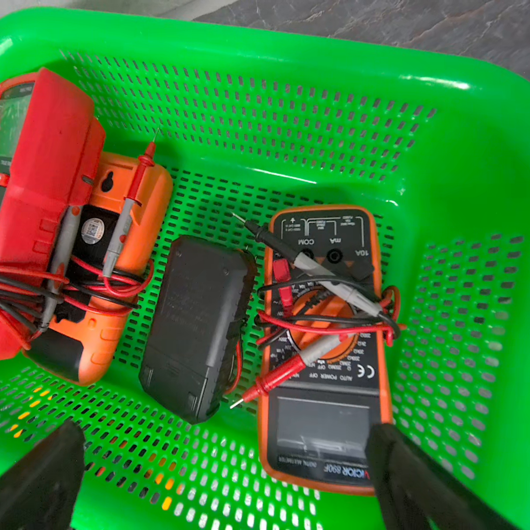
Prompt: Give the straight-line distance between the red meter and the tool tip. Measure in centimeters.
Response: 17.8 centimeters

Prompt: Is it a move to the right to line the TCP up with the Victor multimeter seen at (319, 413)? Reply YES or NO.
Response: YES

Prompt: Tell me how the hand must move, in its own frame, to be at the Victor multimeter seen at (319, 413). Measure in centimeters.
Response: right by 5.3 centimeters; down by 7.2 centimeters; forward by 6.6 centimeters

